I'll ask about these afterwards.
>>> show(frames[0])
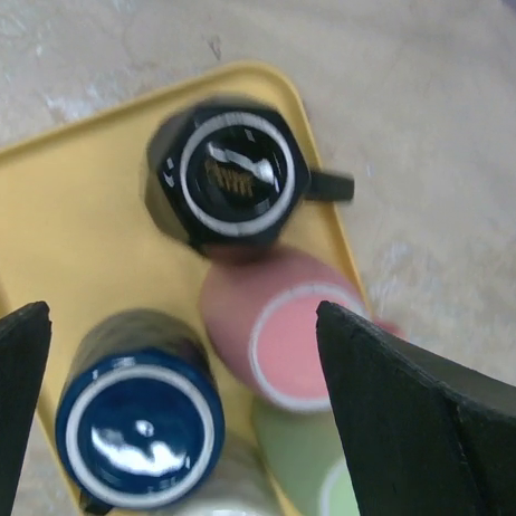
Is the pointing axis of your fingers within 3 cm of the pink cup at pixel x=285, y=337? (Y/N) N.
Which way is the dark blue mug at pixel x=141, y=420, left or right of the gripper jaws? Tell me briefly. Left, that's it.
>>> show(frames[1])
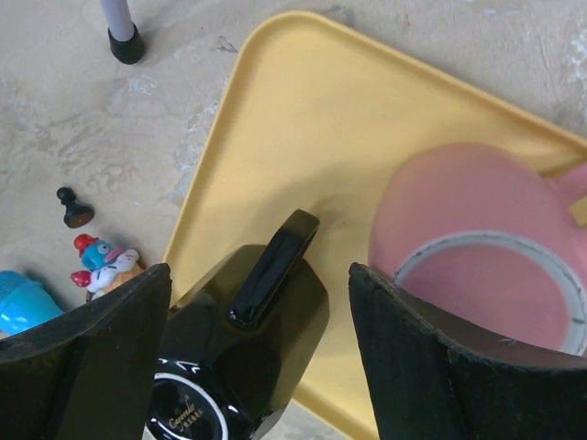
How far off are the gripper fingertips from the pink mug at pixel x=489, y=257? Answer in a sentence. The fingertips are 7.8 cm from the pink mug at pixel x=489, y=257.
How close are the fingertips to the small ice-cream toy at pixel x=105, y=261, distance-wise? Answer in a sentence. That's about 17.0 cm.
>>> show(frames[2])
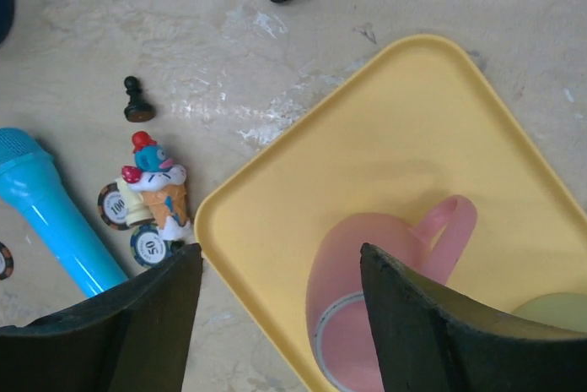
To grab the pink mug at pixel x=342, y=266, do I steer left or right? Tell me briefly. Looks like right.
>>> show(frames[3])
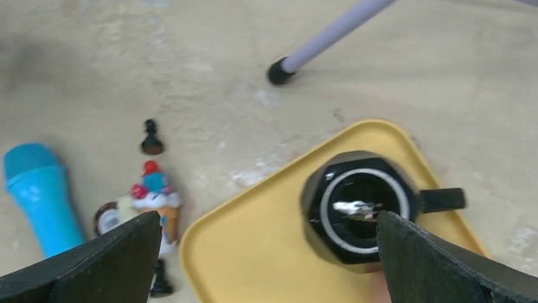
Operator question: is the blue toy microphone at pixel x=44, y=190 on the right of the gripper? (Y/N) N.
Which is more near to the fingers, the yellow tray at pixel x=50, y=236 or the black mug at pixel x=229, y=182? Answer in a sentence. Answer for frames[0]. I'd say the black mug.
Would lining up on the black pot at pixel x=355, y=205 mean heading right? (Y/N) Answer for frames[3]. Y.
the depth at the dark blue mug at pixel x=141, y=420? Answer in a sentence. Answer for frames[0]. That's 22.7 cm.
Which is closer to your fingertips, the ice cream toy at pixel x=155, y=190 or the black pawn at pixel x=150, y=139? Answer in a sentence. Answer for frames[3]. It would be the ice cream toy.
